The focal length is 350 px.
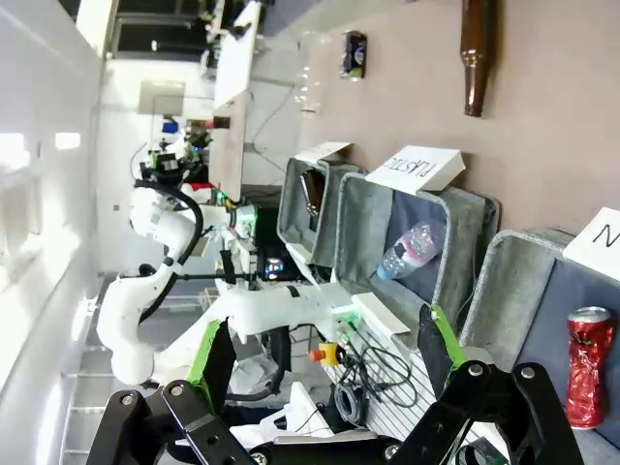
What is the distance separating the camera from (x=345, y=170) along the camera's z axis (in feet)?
2.34

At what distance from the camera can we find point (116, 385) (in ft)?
10.52

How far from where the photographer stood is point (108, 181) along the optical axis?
5.06m

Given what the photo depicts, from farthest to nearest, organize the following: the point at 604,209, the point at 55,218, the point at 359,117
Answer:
the point at 55,218 > the point at 359,117 > the point at 604,209

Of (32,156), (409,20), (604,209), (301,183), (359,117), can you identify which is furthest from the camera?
(32,156)

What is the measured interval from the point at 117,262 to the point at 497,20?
20.445 feet

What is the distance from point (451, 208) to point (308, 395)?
966mm

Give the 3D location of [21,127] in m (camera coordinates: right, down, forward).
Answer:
(-2.485, -0.963, 2.206)

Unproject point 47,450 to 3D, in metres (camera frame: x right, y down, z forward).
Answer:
(-2.142, 1.729, 1.921)

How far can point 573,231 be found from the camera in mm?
327

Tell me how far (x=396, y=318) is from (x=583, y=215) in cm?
33.2

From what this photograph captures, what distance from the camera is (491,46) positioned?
1.304 feet

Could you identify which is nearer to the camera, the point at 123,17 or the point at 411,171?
the point at 411,171

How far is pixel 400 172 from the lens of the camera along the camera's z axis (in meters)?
0.51

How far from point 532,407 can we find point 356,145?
29.11 inches

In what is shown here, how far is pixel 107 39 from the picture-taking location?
4356 millimetres

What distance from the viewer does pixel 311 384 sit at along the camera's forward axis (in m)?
1.24

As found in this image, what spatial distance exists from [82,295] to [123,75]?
346.9 centimetres

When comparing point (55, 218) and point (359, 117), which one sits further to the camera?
point (55, 218)

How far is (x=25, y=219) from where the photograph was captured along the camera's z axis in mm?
2416

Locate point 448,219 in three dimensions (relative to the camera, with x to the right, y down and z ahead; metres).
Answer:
(0.162, -0.023, 0.395)

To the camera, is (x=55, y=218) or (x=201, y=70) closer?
(x=55, y=218)

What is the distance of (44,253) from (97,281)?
2393 mm
